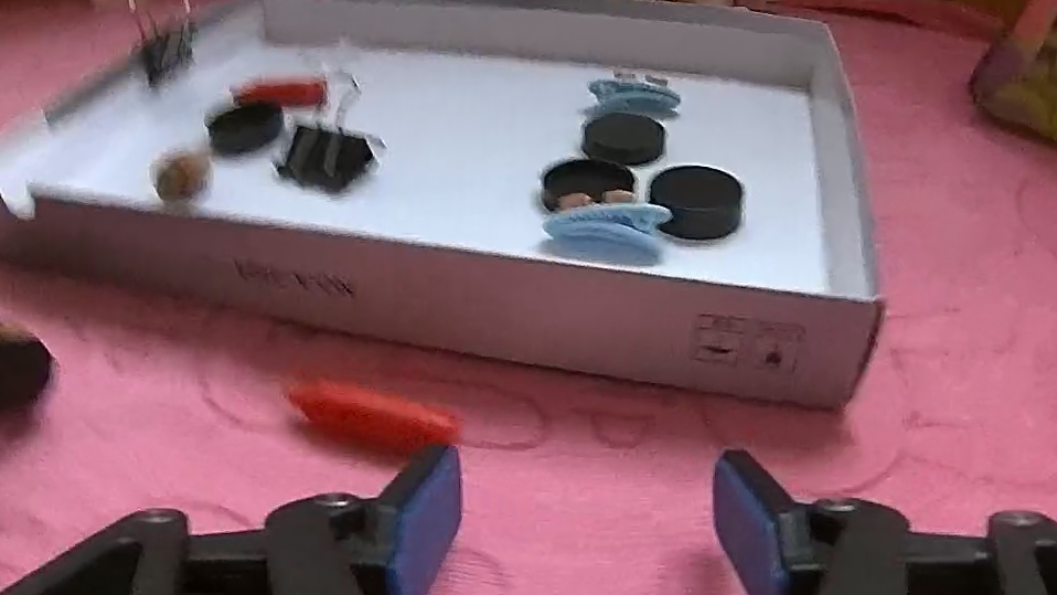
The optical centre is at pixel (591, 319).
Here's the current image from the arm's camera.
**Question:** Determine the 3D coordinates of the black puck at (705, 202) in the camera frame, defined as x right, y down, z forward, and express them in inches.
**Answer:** (1.4, -0.8, 10.6)

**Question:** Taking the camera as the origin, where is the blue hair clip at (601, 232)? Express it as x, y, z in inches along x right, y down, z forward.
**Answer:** (0.1, -0.4, 10.3)

